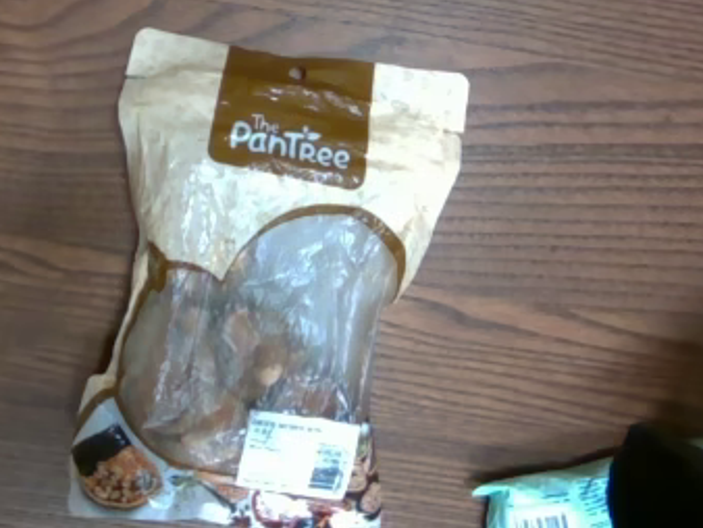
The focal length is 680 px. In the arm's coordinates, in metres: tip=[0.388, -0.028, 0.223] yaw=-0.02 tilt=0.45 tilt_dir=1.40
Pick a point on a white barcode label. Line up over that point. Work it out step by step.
White barcode label: pixel (300, 450)
Going straight down, the gripper lands at: (218, 296)
Gap right in the image ≈ 0.037 m
Gap up in the image ≈ -0.066 m
Image right, in the arm's axes = (cos(yaw), sin(yaw)) = (cos(-0.02), sin(-0.02)) = (1.000, -0.020)
Image up, in the arm's axes = (-sin(yaw), cos(yaw)) = (0.020, 1.000)
Move = gap right * image right + gap up * image up = 0.037 * (1.000, -0.020) + (-0.066) * (0.020, 1.000) = (0.036, -0.067) m
Goal = tip + move = (0.388, -0.028) + (0.036, -0.067) = (0.424, -0.095) m
Distance to move = sqrt(0.036^2 + (-0.067)^2) = 0.076 m
Lined up already (within 0.02 m)? 0.076 >= 0.02, so no
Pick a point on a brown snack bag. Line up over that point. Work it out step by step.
Brown snack bag: pixel (296, 150)
Going straight down, the gripper lands at: (218, 296)
Gap right in the image ≈ 0.034 m
Gap up in the image ≈ 0.065 m
Image right, in the arm's axes = (cos(yaw), sin(yaw)) = (cos(-0.02), sin(-0.02)) = (1.000, -0.020)
Image up, in the arm's axes = (-sin(yaw), cos(yaw)) = (0.020, 1.000)
Move = gap right * image right + gap up * image up = 0.034 * (1.000, -0.020) + 0.065 * (0.020, 1.000) = (0.035, 0.064) m
Goal = tip + move = (0.388, -0.028) + (0.035, 0.064) = (0.423, 0.036) m
Distance to move = sqrt(0.035^2 + 0.064^2) = 0.073 m
Lined up already (within 0.02 m)? 0.073 >= 0.02, so no
